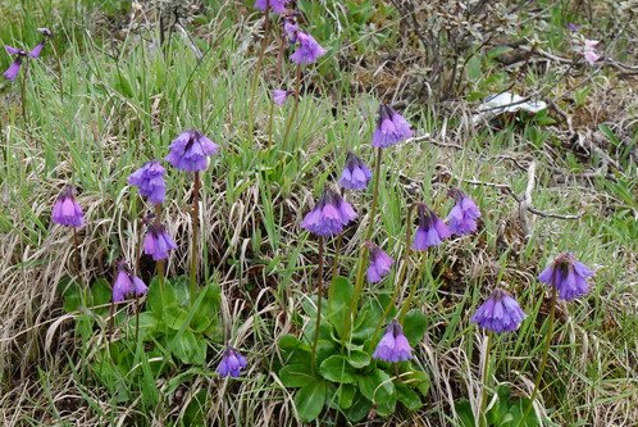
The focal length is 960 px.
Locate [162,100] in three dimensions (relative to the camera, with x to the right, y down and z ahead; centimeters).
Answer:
(-57, -41, 353)

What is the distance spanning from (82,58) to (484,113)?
1.79m

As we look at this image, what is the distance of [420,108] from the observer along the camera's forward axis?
166 inches

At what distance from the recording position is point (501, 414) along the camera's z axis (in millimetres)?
2898

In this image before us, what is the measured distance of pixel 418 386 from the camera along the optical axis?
2887 millimetres

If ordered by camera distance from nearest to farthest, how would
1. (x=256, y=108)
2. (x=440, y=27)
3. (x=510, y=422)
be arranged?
(x=510, y=422) < (x=256, y=108) < (x=440, y=27)

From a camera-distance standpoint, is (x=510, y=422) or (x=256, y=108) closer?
(x=510, y=422)

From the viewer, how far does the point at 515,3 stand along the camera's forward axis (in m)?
5.20

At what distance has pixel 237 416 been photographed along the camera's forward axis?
282cm

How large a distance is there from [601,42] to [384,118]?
9.58ft

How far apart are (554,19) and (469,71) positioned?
86 centimetres

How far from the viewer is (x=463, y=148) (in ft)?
12.1

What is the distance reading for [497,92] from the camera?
451 centimetres

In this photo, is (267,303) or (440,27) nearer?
(267,303)

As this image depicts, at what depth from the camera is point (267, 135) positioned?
3.47 meters

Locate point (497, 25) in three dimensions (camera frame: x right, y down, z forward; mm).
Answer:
(801, -844, 4284)

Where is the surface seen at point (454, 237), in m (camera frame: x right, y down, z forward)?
(0.46, 0.08, 3.24)

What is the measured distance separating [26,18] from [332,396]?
2636 mm

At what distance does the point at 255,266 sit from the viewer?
3.12 metres

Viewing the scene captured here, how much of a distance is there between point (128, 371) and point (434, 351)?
3.07 ft

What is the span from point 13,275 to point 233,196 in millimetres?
742

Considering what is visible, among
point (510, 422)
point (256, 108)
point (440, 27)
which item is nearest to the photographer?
point (510, 422)

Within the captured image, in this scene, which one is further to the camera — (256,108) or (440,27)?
(440,27)
